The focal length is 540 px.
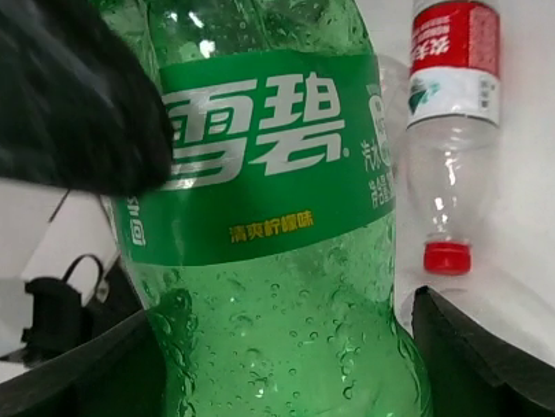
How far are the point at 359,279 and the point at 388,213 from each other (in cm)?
1.4

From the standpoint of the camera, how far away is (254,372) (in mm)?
93

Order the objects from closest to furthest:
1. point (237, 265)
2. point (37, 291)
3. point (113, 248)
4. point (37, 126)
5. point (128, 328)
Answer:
1. point (37, 126)
2. point (237, 265)
3. point (128, 328)
4. point (37, 291)
5. point (113, 248)

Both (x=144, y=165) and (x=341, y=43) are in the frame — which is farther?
(x=341, y=43)

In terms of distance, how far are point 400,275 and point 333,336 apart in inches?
13.06

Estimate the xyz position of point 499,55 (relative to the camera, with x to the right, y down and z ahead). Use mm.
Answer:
(169, -117, 404)

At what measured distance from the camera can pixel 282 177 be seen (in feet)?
0.28

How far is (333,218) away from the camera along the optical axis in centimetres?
8.9

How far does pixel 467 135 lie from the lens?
355 mm

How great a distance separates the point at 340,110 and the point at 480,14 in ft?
1.09

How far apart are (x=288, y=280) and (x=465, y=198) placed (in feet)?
0.96

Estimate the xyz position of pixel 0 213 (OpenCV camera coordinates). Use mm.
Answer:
(-395, 8, 806)

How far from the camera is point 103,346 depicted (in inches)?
4.15

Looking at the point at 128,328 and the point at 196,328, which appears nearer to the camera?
the point at 196,328

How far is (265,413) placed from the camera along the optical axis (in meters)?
0.09

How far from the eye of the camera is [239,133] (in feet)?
0.27

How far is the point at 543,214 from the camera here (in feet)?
1.15

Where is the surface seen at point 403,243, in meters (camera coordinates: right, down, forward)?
(0.099, 0.028, 0.420)

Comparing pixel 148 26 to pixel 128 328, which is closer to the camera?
pixel 148 26

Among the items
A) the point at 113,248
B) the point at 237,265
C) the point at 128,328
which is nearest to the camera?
the point at 237,265

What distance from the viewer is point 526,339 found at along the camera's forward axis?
1.104 ft

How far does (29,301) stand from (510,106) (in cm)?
45.0

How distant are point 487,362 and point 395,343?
0.071 feet
